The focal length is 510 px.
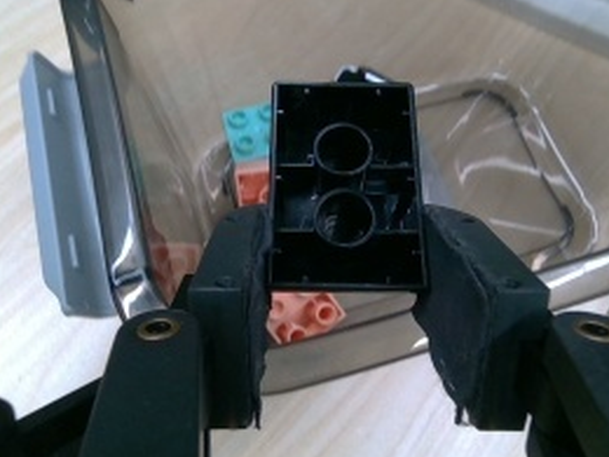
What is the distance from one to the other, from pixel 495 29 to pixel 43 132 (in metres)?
0.28

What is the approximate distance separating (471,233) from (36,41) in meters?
0.31

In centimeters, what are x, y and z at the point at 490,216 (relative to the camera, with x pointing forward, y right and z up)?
(26.9, 9.8, 0.6)

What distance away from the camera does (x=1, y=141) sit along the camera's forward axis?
0.911ft

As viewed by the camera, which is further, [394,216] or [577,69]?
[577,69]

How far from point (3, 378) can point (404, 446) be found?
0.611 feet

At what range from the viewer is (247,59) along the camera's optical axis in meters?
0.30

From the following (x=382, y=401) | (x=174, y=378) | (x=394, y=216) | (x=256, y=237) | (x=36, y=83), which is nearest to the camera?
(x=174, y=378)

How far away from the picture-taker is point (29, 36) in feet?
1.00

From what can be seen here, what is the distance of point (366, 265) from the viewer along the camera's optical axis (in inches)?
4.26

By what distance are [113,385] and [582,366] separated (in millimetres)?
57

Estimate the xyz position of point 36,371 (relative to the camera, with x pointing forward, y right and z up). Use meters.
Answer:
(0.235, -0.125, -0.066)

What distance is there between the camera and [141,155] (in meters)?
0.16

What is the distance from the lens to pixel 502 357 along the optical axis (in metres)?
0.08

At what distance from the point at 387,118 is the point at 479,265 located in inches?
2.33

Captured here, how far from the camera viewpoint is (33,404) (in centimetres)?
23.0

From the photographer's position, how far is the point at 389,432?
23.1cm

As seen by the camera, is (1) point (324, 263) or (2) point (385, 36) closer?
(1) point (324, 263)

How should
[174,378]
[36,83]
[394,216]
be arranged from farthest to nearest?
[36,83], [394,216], [174,378]

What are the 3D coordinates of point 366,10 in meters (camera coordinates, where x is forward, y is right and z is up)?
(0.319, 0.039, 0.138)

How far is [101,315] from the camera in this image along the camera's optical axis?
0.14 meters

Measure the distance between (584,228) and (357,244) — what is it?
0.21 metres

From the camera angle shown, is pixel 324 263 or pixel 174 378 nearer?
pixel 174 378
